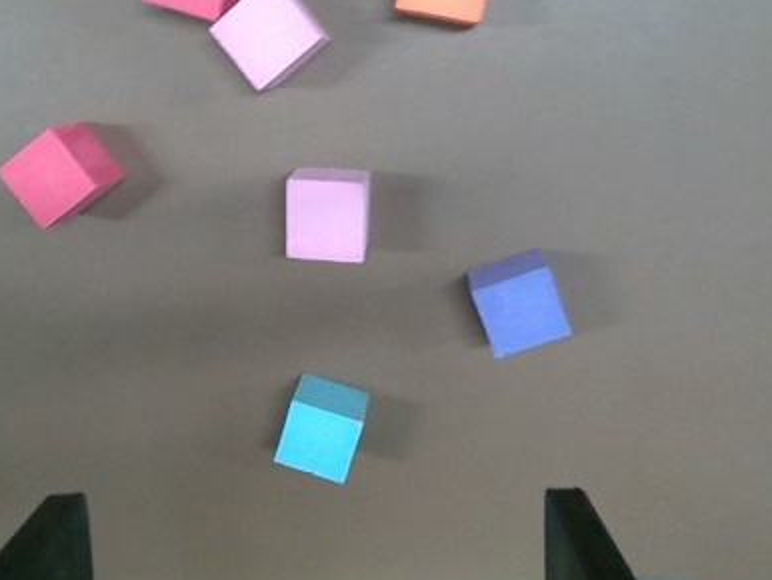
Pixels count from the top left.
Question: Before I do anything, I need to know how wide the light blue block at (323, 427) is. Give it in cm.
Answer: 6.0 centimeters

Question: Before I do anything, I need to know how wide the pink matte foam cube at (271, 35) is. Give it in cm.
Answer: 6.6 centimeters

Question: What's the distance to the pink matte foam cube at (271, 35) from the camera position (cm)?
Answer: 57.3 centimeters

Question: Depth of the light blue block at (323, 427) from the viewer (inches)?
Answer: 24.9 inches

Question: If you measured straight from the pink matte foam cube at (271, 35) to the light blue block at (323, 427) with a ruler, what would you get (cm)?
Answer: 31.4 centimeters

